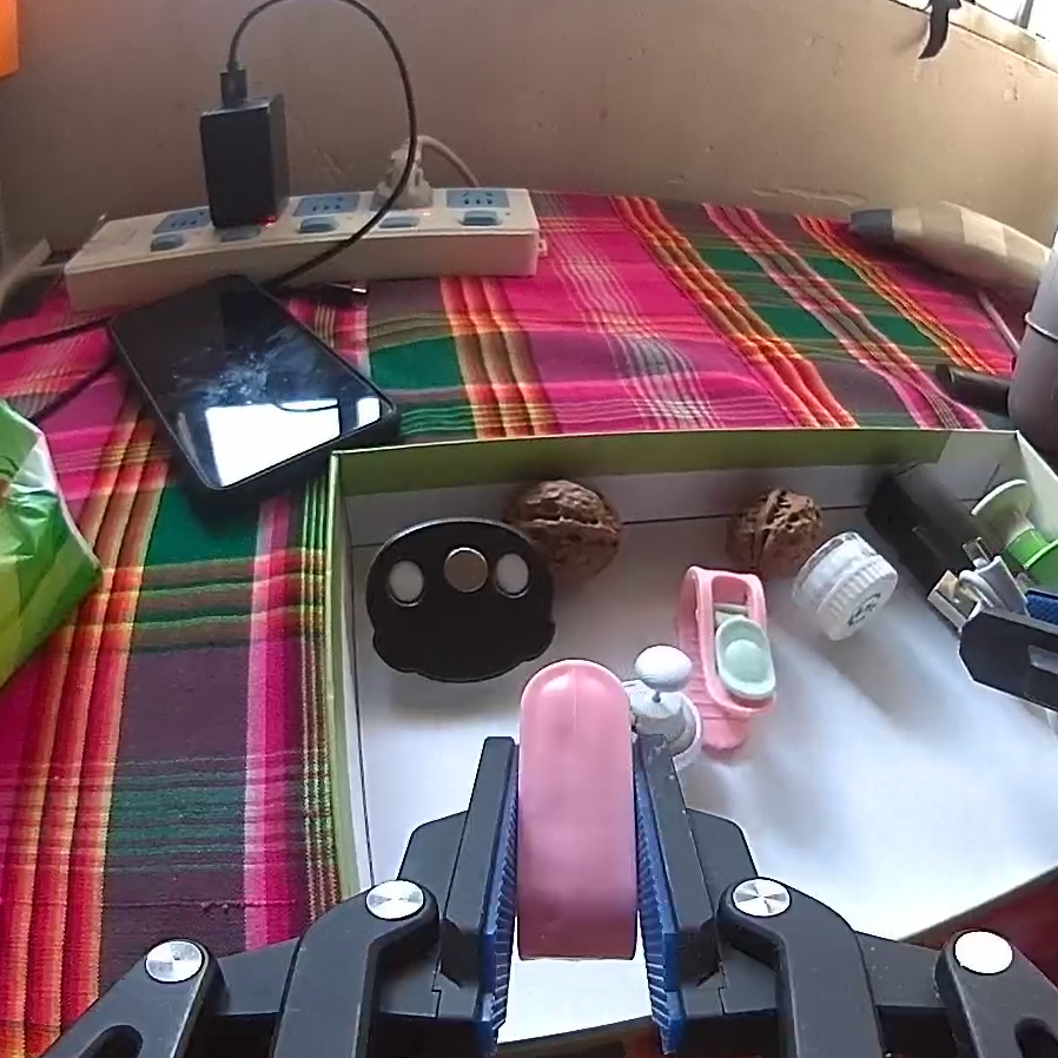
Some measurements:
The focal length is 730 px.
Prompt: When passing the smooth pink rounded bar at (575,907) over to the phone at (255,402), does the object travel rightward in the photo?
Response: No.

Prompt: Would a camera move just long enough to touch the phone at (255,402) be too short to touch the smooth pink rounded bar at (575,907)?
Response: No.

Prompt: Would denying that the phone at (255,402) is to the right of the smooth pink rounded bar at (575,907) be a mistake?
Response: No.

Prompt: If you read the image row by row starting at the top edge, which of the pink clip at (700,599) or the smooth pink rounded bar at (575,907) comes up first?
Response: The pink clip.

